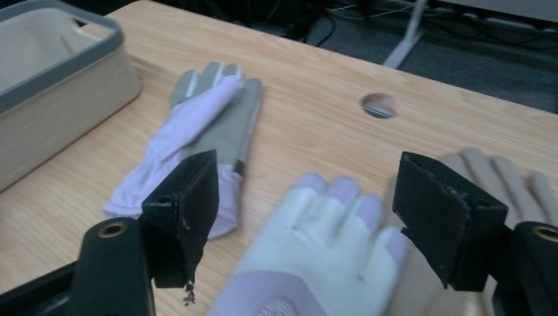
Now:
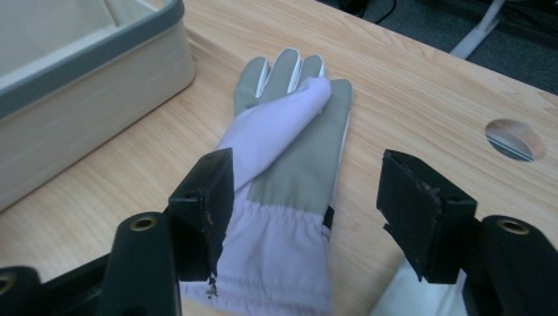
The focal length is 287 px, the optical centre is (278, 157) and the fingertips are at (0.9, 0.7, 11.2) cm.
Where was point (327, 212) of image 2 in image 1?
[237, 164]
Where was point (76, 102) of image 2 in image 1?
[41, 110]
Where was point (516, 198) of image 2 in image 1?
[378, 142]
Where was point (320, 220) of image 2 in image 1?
[231, 168]
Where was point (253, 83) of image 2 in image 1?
[184, 87]
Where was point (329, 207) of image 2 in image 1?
[239, 160]
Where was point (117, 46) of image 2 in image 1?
[69, 68]
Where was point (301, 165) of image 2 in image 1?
[218, 136]
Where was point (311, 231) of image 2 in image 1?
[222, 173]
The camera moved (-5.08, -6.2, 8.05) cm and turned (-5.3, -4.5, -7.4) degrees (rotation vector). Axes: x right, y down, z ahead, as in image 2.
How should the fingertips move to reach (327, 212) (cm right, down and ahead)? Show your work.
Same point in image 1: (237, 164)
Lens distortion: small
Corrected for the turn = (237, 164) rotated by (5.3, 4.5, 7.4) degrees = (261, 134)
Disparity in y = 134 - 212 = -78 px
Pixels from centre = 134 - 157 = -23 px
Depth = (focal length * move down - pixels from centre * move ahead) / disparity = (287 * (-6.2) - (-23) * 8.05) / (-78) = (-1779.4 - (-185.15)) / (-78) = -1594.25 / (-78) = 20.4 cm
Right of the camera = (x - centre x) * depth / focal length = (327 - 278) * 20.4 / 287 = 3.5 cm
Down from the camera = (y - centre y) * depth / focal length = (212 - 157) * 20.4 / 287 = 3.9 cm
Offset = (right, down, depth) - fingertips = (3.5, 3.9, 20.4) - (0.9, 0.7, 11.2) = (2.6, 3.2, 9.2) cm
Would the fingertips close on that exact spot? no
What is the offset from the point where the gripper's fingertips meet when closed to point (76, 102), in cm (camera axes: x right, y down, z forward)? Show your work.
Same point in image 1: (41, 110)
Lens distortion: small
Corrected for the turn = (41, 110) rotated by (5.3, 4.5, 7.4) degrees = (81, 58)
Disparity in y = 58 - 102 = -44 px
Pixels from centre = 58 - 157 = -99 px
Depth = (focal length * move down - pixels from centre * move ahead) / disparity = (287 * (-6.2) - (-99) * 8.05) / (-44) = (-1779.4 - (-796.95)) / (-44) = -982.45 / (-44) = 22.3 cm
Right of the camera ~ -15.8 cm
Down from the camera ~ -4.4 cm
Offset = (right, down, depth) - fingertips = (-15.8, -4.4, 22.3) - (0.9, 0.7, 11.2) = (-16.7, -5.1, 11.1) cm
Would the fingertips close on that exact spot? no
